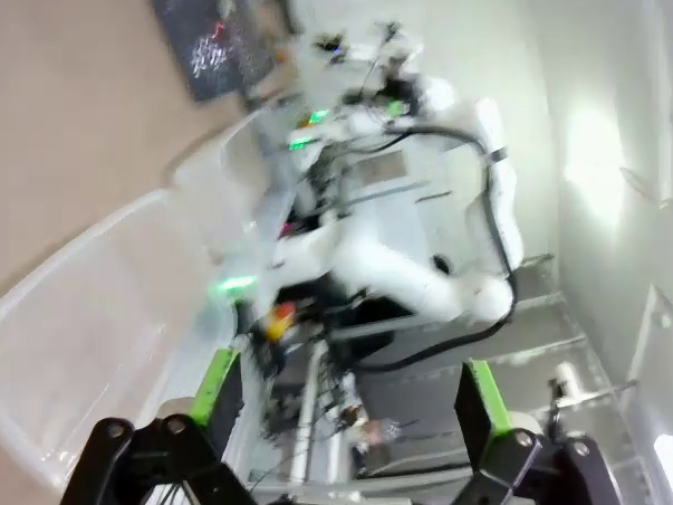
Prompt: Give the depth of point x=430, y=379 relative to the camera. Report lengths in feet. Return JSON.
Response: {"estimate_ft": 9.1}

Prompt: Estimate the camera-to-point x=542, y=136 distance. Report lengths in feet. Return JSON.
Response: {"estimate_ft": 9.3}

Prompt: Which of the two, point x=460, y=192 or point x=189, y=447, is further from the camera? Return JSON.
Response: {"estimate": "point x=460, y=192"}

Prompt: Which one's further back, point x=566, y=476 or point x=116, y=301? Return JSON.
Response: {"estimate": "point x=116, y=301"}

